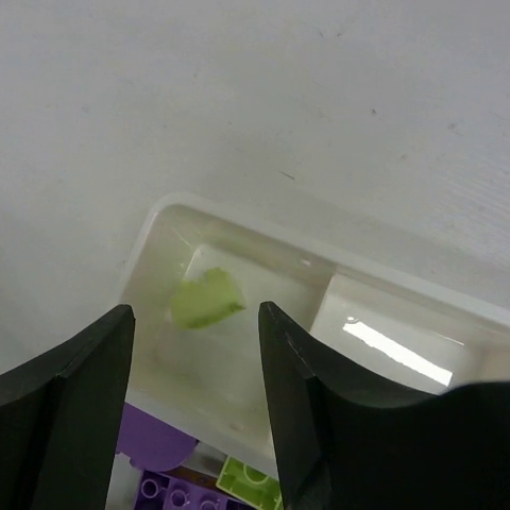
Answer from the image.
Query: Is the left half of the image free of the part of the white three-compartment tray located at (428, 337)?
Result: yes
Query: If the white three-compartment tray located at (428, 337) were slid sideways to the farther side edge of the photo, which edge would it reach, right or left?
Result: left
